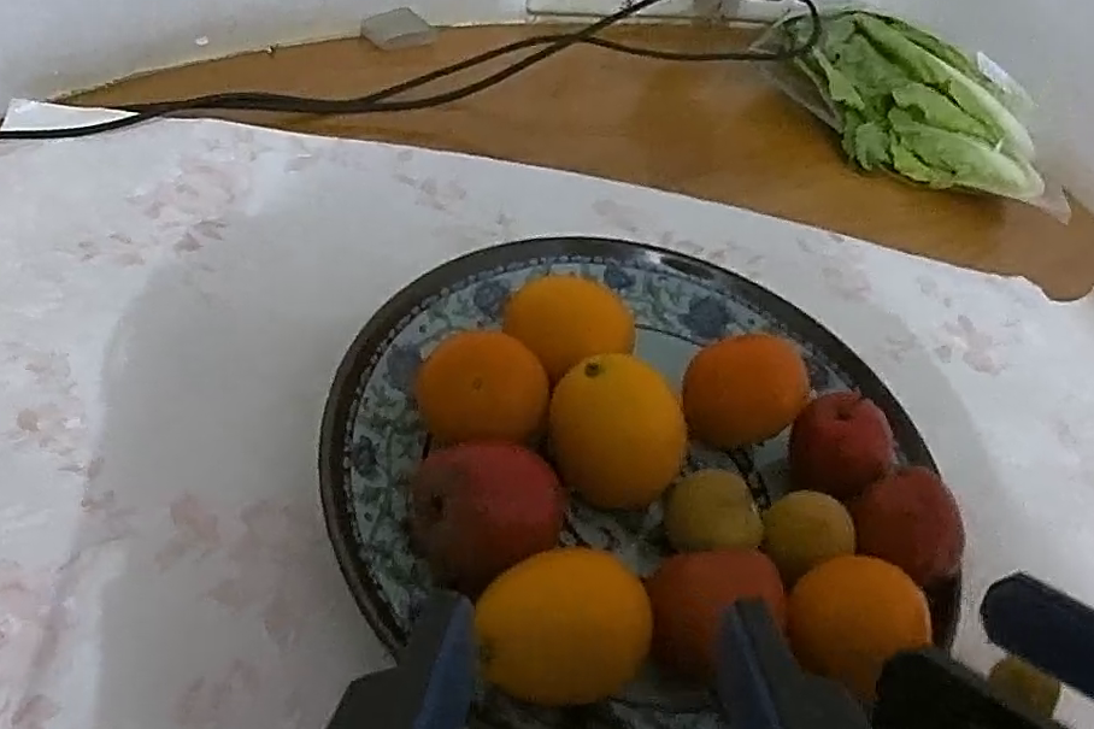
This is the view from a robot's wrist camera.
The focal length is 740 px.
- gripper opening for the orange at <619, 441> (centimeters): 3.2
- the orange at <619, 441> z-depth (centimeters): 16.8
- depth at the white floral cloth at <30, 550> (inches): 5.4
